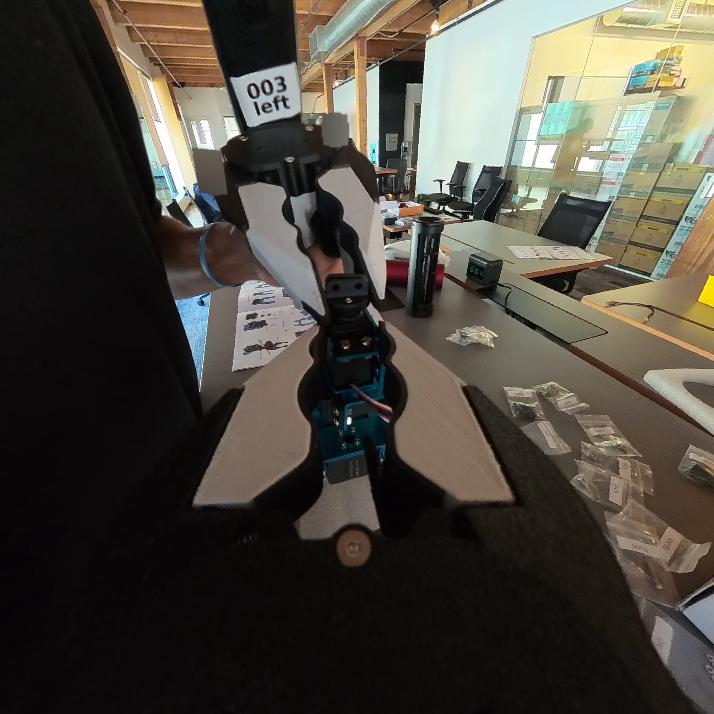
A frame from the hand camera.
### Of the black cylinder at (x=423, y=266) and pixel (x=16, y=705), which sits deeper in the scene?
black cylinder at (x=423, y=266)

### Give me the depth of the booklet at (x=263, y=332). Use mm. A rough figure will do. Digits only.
577

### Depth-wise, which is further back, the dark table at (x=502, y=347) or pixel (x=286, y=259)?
dark table at (x=502, y=347)

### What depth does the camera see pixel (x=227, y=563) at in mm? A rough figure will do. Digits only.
49

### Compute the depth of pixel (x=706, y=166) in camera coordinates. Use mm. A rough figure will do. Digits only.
2837

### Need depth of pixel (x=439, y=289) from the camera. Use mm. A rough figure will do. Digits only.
707

